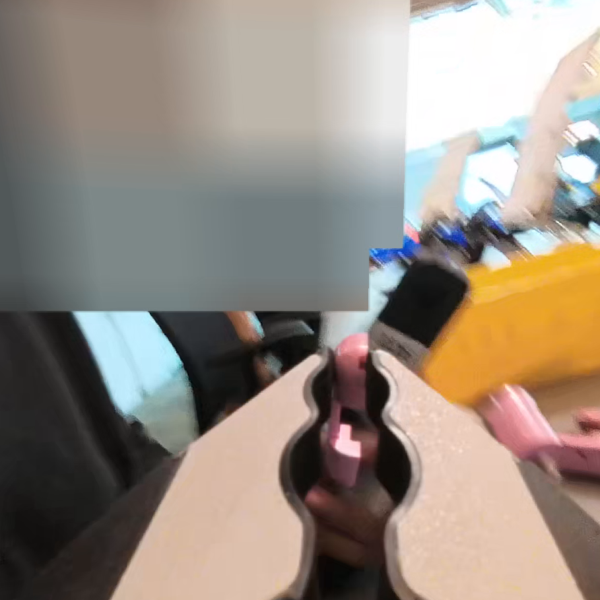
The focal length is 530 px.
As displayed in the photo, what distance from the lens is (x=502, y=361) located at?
0.493m

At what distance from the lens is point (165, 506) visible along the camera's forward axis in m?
0.082

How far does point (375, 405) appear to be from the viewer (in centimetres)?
11.8

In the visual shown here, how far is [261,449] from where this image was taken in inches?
3.69

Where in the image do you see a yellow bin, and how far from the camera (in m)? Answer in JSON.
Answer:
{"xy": [576, 311], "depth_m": 0.477}
